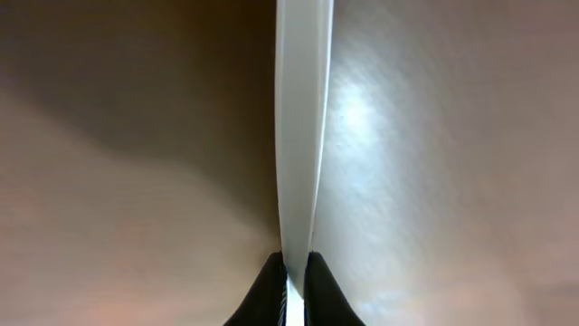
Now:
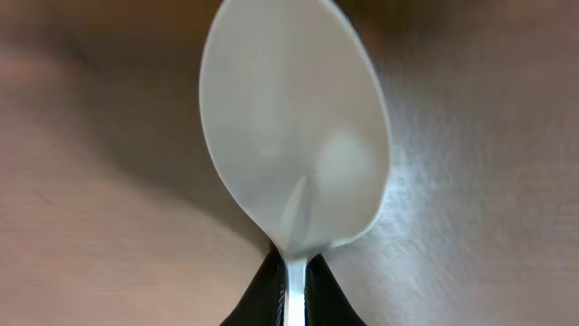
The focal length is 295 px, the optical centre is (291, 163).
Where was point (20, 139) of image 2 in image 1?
out of view
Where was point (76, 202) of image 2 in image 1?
out of view
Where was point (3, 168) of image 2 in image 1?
out of view
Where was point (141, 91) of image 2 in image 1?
out of view
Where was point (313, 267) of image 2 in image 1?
on the gripper
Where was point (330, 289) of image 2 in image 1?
on the gripper
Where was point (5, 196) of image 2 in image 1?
out of view
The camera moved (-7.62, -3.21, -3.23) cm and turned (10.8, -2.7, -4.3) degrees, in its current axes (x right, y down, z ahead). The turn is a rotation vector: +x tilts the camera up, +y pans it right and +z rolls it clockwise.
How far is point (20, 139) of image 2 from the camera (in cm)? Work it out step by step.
Same point in image 1: out of view, so can't triangulate
Estimated depth ≈ 7.1 cm
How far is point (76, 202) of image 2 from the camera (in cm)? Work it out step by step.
Same point in image 1: out of view, so can't triangulate
Estimated depth ≈ 8.4 cm
